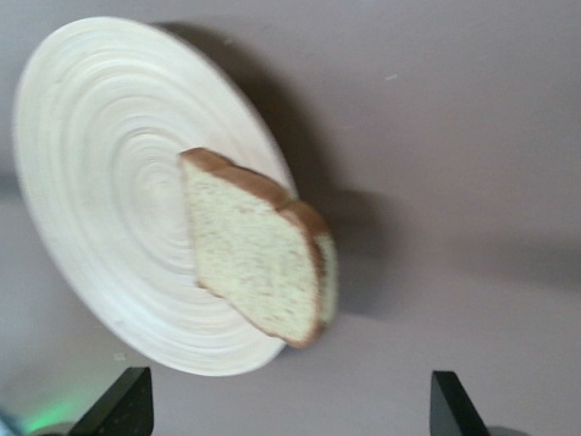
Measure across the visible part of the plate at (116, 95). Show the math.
Actual size ≈ 28.9 cm
Opposite edges: (60, 28), (262, 364)
Apparent size = √((262 - 60)² + (364 - 28)²) = 392 px
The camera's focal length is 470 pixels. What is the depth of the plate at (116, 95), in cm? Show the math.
Distance = focal length × actual size / apparent size = 470 × 28.9 / 392 = 34.7 cm
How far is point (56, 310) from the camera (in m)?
0.57
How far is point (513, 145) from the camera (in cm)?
25.6
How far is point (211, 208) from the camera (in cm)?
31.6
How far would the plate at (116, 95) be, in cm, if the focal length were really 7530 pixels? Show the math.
Distance = focal length × actual size / apparent size = 7530 × 28.9 / 392 = 555.1 cm
